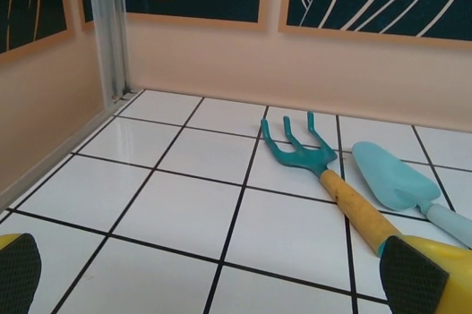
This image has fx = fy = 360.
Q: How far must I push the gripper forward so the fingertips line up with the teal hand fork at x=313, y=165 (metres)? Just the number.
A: 0.257
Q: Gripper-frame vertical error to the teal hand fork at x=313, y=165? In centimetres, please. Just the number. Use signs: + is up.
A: -14.2
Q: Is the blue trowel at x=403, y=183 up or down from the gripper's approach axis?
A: down
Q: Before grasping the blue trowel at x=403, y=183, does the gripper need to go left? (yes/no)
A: no
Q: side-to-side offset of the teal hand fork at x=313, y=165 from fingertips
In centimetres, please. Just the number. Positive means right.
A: +11.7
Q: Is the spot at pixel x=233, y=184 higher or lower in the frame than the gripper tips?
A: higher
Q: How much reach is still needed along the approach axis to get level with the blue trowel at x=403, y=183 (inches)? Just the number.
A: 8.7
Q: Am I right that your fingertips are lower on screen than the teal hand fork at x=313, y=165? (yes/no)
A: yes
